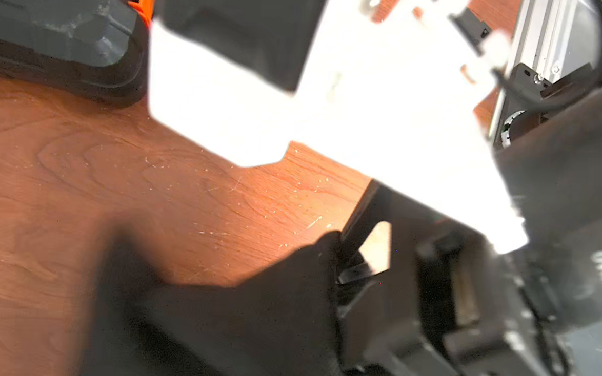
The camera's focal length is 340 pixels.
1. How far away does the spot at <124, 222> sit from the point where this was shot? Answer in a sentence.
The camera is separated from the spot at <124, 222> by 33.7 cm.
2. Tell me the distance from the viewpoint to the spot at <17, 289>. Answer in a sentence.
The image puts the spot at <17, 289> at a depth of 31.5 cm.
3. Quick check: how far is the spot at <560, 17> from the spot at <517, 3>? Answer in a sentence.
Between the spot at <560, 17> and the spot at <517, 3>, the distance is 7.1 cm.
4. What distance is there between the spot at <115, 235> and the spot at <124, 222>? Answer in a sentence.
The straight-line distance between the spot at <115, 235> and the spot at <124, 222> is 1.3 cm.
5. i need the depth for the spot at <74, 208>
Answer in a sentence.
The spot at <74, 208> appears at a camera distance of 33.3 cm.
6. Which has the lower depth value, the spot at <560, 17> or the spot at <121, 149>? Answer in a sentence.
The nearer to the camera, of the spot at <560, 17> and the spot at <121, 149>, is the spot at <121, 149>.
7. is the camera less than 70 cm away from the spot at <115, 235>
Yes
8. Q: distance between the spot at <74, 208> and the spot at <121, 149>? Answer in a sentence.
The Euclidean distance from the spot at <74, 208> to the spot at <121, 149> measures 6.0 cm.
